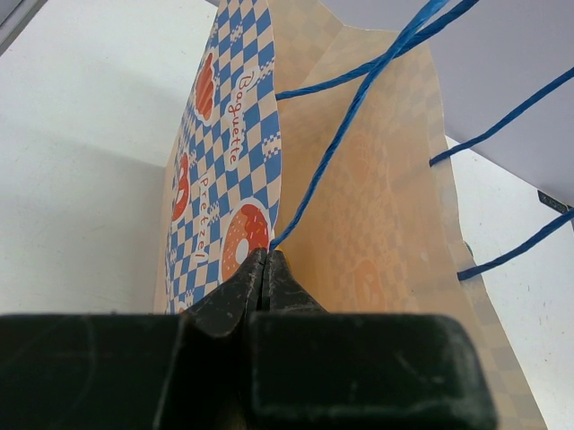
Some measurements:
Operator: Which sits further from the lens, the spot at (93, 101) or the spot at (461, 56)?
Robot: spot at (461, 56)
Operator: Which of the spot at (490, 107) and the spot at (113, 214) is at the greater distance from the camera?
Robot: spot at (490, 107)
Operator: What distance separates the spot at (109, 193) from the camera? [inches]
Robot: 15.5
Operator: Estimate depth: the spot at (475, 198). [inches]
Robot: 27.2
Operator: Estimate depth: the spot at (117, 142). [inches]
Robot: 16.5
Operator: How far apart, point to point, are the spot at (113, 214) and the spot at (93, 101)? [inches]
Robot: 5.9
